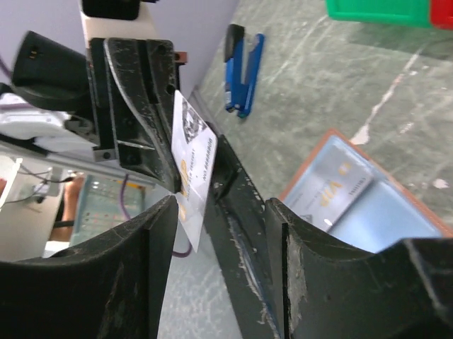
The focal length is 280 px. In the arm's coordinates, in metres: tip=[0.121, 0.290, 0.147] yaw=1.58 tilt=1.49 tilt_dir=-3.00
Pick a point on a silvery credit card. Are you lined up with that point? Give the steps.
Silvery credit card: at (337, 178)
Going straight down, the gripper lands at: (226, 198)
Gap right in the image ≈ -0.017 m, after correcting for the viewing angle (in raw pixels, the point is right of the landing spot)
Gap up in the image ≈ 0.056 m
Image right, in the arm's axes = (cos(yaw), sin(yaw)) = (cos(1.58), sin(1.58)) = (-0.009, 1.000)
Image up, in the arm's axes = (-sin(yaw), cos(yaw)) = (-1.000, -0.009)
Move = gap right × image right + gap up × image up = -0.017 × (-0.009, 1.000) + 0.056 × (-1.000, -0.009) = (-0.056, -0.018) m
Target = tip + move = (0.121, 0.290) + (-0.056, -0.018) = (0.065, 0.272) m
Length of the move = √((-0.056)² + (-0.018)²) = 0.059 m
Lined up (within 0.02 m)? 0.059 ≥ 0.02, so no
